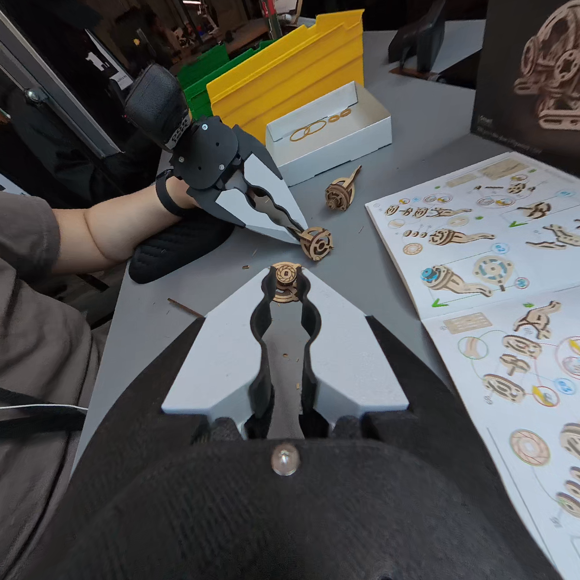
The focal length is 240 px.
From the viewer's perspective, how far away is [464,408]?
0.14 m

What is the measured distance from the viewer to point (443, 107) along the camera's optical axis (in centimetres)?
32.8

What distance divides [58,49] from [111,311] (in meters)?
0.91

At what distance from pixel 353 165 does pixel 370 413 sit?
342mm

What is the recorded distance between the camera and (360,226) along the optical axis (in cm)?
26.0

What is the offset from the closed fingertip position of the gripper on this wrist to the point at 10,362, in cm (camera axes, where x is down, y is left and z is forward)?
(9.2, 30.0, 10.9)

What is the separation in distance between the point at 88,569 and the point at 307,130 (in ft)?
1.76

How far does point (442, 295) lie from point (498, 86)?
21.3cm

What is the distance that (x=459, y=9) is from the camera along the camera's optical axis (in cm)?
207.9

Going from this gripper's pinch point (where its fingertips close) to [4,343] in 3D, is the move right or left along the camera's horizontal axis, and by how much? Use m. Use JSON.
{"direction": "left", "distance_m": 0.312}

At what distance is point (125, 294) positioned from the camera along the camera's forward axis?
365 millimetres

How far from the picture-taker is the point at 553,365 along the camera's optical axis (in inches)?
5.22

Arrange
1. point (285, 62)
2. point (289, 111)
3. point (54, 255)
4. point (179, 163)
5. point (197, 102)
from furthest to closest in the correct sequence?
point (197, 102) > point (289, 111) > point (285, 62) > point (54, 255) > point (179, 163)

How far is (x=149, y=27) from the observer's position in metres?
3.28

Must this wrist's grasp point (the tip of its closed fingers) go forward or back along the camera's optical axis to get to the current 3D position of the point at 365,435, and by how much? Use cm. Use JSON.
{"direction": "back", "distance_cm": 9.1}

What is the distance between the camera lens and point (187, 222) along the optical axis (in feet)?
1.24

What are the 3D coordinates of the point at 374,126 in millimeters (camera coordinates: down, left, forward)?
(-206, -106, 306)

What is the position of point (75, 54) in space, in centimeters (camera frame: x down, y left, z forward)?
(-80.5, 73.3, 83.3)

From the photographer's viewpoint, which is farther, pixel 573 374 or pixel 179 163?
pixel 179 163

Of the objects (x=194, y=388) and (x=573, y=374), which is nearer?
(x=194, y=388)

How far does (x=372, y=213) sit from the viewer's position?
0.26 meters

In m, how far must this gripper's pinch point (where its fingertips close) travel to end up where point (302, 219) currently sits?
0.12

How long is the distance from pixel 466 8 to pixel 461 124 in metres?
3.02

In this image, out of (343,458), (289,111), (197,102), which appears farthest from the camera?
(197,102)

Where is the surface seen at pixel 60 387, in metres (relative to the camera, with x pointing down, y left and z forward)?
(0.116, 0.275, 0.291)

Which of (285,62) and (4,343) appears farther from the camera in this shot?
(285,62)

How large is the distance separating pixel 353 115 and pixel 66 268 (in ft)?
1.76
